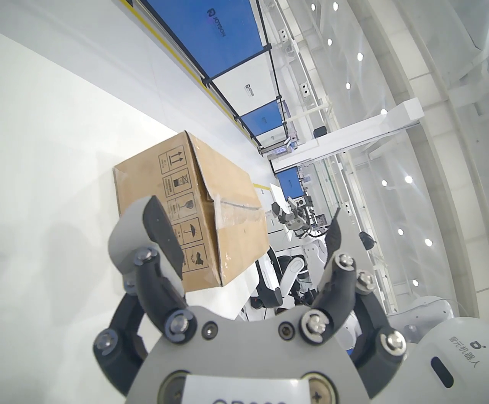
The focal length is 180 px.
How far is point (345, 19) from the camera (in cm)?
473.3
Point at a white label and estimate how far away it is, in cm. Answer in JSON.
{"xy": [201, 389], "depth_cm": 4.7}
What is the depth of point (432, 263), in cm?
512.0
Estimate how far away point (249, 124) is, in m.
4.519
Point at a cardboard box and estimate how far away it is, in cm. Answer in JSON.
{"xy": [209, 199], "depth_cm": 28.4}
